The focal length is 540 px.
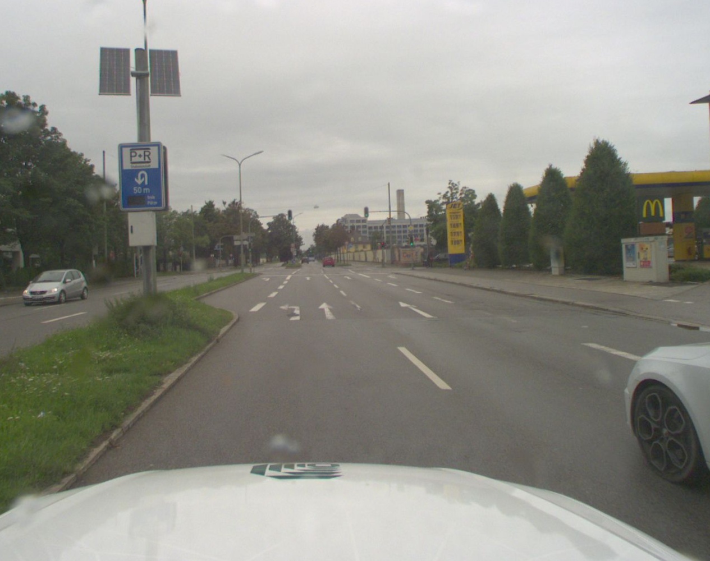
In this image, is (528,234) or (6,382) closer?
(6,382)

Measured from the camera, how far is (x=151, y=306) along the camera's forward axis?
9.49m

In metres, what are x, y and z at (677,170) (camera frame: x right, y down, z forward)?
(19.12, -6.63, 35.24)

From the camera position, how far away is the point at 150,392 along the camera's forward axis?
19.4 feet

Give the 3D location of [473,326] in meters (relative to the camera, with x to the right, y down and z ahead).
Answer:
(2.46, 0.96, 12.15)

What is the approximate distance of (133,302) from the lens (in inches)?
367

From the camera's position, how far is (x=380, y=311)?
51.7ft

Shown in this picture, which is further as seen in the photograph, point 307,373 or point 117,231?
point 117,231

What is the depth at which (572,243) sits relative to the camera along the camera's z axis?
27109mm

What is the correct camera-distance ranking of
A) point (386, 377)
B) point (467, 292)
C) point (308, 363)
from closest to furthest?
point (386, 377), point (308, 363), point (467, 292)

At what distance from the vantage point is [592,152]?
88.6 feet

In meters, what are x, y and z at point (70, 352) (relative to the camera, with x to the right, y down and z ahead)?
(-4.18, 1.05, 7.56)

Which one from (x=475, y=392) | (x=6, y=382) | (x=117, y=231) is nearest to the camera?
(x=6, y=382)

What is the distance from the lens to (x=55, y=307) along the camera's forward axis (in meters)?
21.6

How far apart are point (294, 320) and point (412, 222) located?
4080cm

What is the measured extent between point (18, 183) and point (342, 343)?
107 feet

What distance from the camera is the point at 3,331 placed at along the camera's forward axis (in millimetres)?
13237

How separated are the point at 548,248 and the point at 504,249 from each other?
17.7 feet

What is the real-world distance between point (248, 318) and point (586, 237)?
60.1ft

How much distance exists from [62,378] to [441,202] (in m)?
51.2

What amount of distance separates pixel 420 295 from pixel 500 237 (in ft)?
56.9

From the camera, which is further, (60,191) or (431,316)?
(60,191)

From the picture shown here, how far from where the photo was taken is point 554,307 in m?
16.3
